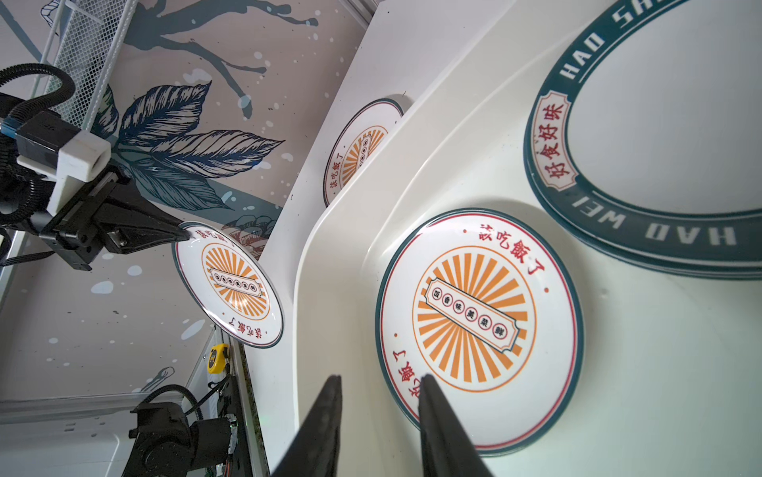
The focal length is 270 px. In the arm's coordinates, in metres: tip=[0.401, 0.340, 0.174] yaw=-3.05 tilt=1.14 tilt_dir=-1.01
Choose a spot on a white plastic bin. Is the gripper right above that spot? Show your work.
White plastic bin: pixel (329, 247)
Going straight down, the gripper lands at: (519, 384)
Error right in the picture: about -0.152 m
Error up in the picture: about 0.126 m
Picture right, in the arm's axes = (cos(yaw), sin(yaw)) = (cos(-3.05), sin(-3.05)) = (-0.996, -0.091)
Picture up, in the arm's axes = (-sin(yaw), cos(yaw)) = (0.091, -0.996)
Move = error right * picture right + error up * picture up = -0.152 * (-0.996, -0.091) + 0.126 * (0.091, -0.996) = (0.163, -0.112) m
New position = tip + move = (0.401, 0.340) + (0.163, -0.112) = (0.564, 0.228) m
Length of the move = sqrt(0.163^2 + (-0.112)^2) = 0.198 m
Lined up (within 0.02 m)? 0.198 >= 0.02, so no
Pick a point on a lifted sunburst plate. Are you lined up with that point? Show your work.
Lifted sunburst plate: pixel (231, 285)
Going straight down, the gripper lands at: (519, 384)
Error right in the picture: about -0.302 m
Error up in the picture: about 0.109 m
Picture right, in the arm's axes = (cos(yaw), sin(yaw)) = (cos(-3.05), sin(-3.05)) = (-0.996, -0.091)
Picture up, in the arm's axes = (-sin(yaw), cos(yaw)) = (0.091, -0.996)
Move = error right * picture right + error up * picture up = -0.302 * (-0.996, -0.091) + 0.109 * (0.091, -0.996) = (0.311, -0.081) m
New position = tip + move = (0.401, 0.340) + (0.311, -0.081) = (0.712, 0.259) m
Length of the move = sqrt(0.311^2 + (-0.081)^2) = 0.321 m
Lined up (within 0.02 m)? 0.321 >= 0.02, so no
